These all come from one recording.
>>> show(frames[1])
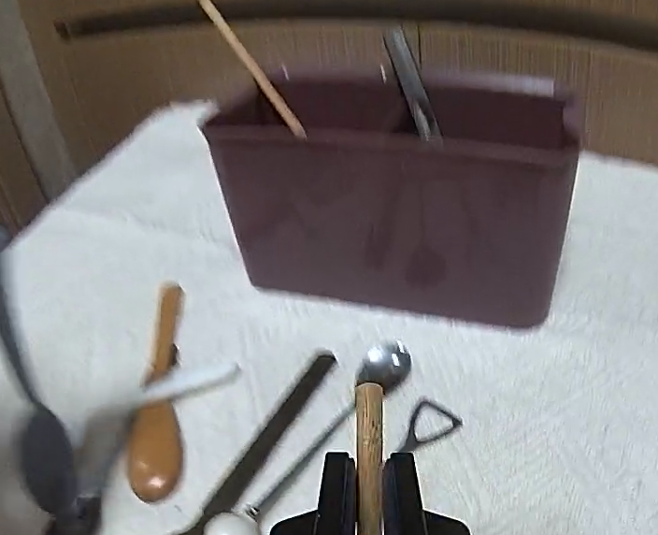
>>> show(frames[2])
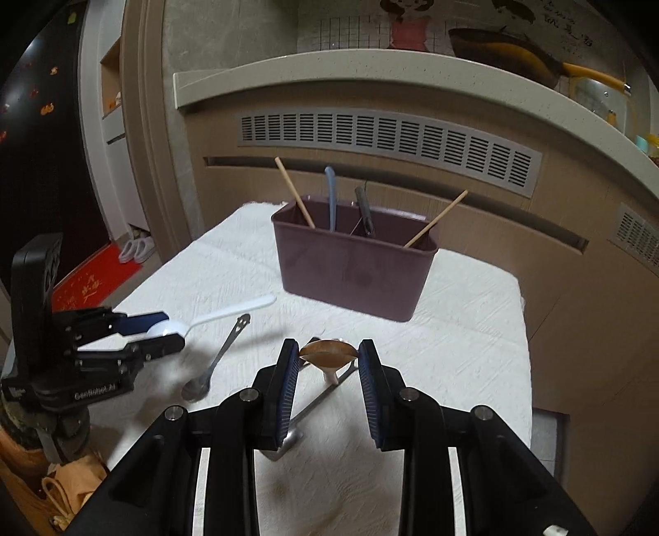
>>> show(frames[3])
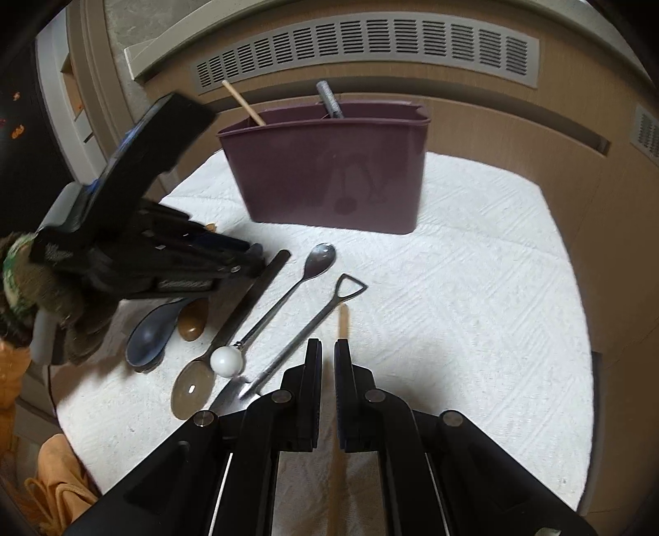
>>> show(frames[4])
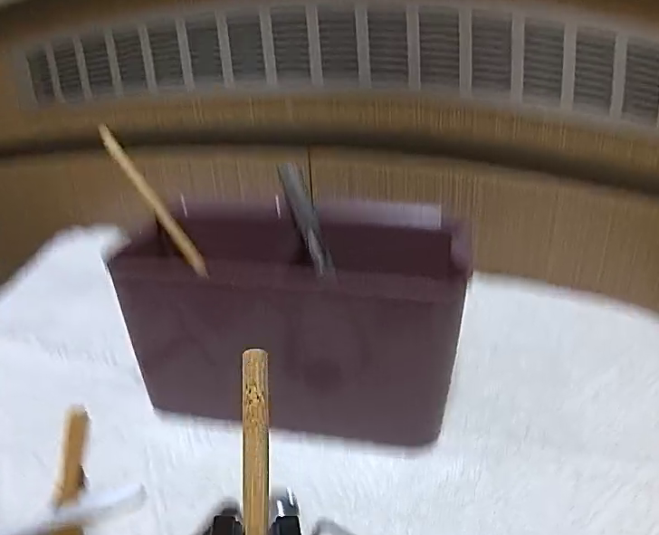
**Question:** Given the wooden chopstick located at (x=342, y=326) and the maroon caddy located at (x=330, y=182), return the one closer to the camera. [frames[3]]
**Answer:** The wooden chopstick.

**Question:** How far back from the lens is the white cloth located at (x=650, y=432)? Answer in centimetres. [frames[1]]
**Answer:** 23.0 centimeters.

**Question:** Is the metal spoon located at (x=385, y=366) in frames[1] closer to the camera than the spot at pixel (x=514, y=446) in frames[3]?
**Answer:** No.

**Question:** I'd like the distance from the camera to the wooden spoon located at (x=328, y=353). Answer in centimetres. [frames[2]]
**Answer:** 12.8 centimeters.

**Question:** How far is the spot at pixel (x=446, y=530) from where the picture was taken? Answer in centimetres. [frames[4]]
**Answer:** 24.8 centimeters.

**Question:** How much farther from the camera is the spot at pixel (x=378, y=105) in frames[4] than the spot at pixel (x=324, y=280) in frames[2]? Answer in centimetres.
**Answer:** 11.5 centimeters.

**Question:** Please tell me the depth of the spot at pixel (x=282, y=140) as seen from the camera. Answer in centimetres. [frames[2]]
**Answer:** 44.5 centimeters.

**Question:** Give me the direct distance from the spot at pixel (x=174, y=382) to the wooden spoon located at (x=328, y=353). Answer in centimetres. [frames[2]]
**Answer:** 21.3 centimeters.

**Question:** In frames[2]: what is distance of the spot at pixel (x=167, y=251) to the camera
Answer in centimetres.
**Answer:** 67.0 centimeters.

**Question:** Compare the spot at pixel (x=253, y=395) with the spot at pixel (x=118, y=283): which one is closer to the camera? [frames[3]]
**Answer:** The spot at pixel (x=118, y=283).

